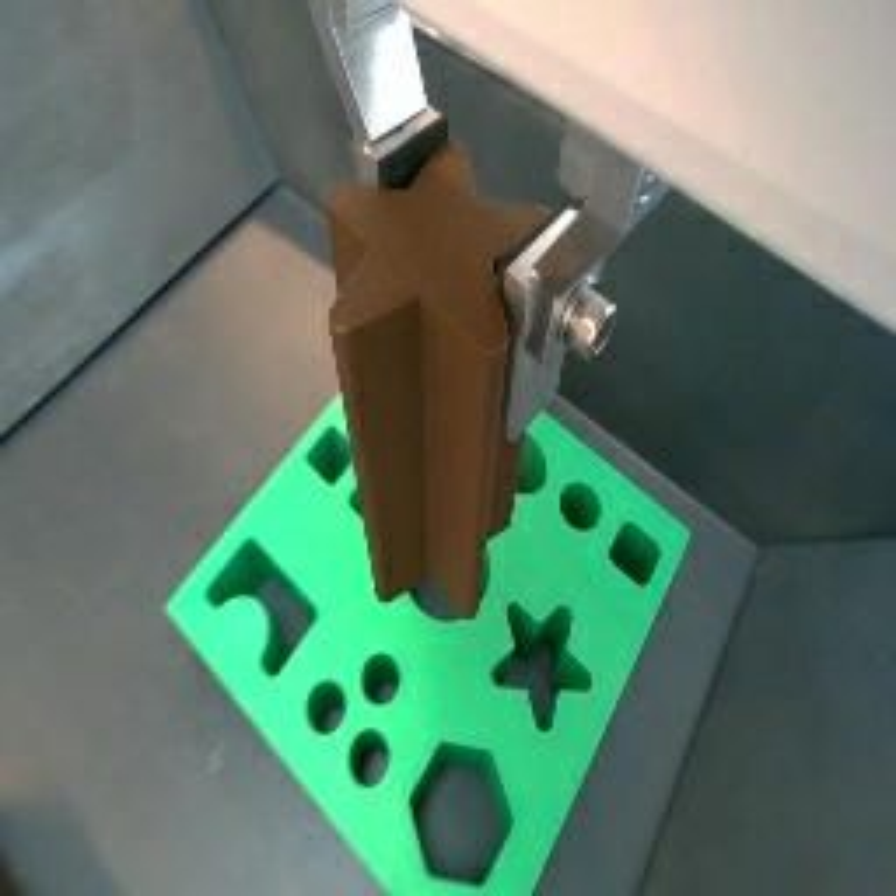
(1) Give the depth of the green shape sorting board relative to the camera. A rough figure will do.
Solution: around 31 cm
